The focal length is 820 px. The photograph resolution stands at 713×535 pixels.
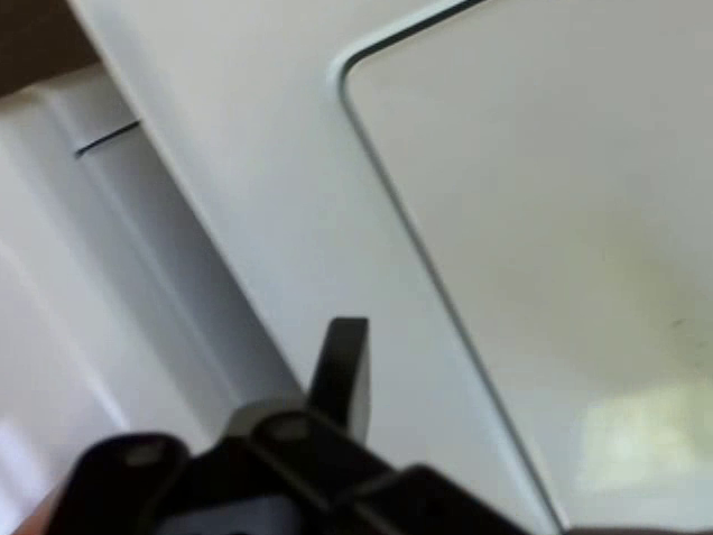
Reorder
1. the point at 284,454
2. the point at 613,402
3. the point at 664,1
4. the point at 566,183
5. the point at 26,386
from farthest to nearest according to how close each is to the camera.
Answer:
1. the point at 26,386
2. the point at 613,402
3. the point at 566,183
4. the point at 664,1
5. the point at 284,454

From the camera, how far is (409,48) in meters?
0.330

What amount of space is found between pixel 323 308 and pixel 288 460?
0.284 m

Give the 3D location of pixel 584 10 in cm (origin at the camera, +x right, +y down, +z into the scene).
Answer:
(8.7, -9.8, 30.7)

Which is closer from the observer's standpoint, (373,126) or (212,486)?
(212,486)

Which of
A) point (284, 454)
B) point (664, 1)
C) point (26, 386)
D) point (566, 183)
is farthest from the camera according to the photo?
point (26, 386)

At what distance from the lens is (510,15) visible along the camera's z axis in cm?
31.5

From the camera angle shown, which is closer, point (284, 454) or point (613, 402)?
point (284, 454)

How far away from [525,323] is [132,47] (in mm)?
209

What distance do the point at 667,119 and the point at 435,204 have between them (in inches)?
4.03

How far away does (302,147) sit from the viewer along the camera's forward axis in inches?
14.21

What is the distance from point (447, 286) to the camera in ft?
1.222

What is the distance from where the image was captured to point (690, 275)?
33.9 centimetres

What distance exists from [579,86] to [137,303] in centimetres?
24.0

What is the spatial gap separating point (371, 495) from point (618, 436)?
31.8 cm

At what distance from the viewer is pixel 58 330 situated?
1.423ft

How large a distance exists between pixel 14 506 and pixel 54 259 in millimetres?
176

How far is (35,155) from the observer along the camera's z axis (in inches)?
15.67

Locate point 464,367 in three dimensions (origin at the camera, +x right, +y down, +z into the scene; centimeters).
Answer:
(5.2, 4.8, 39.0)

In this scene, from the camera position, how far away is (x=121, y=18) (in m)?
0.355

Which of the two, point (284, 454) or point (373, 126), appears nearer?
point (284, 454)

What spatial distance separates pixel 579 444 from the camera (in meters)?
0.390

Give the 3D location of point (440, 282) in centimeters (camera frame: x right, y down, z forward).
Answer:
(3.9, 0.7, 37.6)
